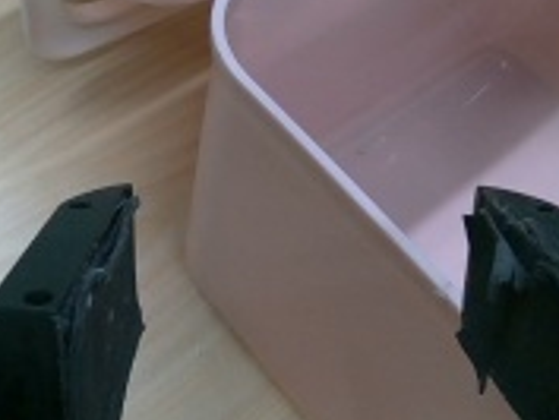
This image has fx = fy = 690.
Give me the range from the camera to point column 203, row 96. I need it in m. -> It's roughly 0.300 meters from the lens.
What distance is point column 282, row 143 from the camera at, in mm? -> Roughly 148 millimeters.
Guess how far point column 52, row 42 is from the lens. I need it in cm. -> 26.9 centimeters or so.
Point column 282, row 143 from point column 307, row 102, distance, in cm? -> It comes to 10.9 centimeters.
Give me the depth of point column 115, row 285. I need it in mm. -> The depth is 87 millimeters.
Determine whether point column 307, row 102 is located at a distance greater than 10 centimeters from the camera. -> yes
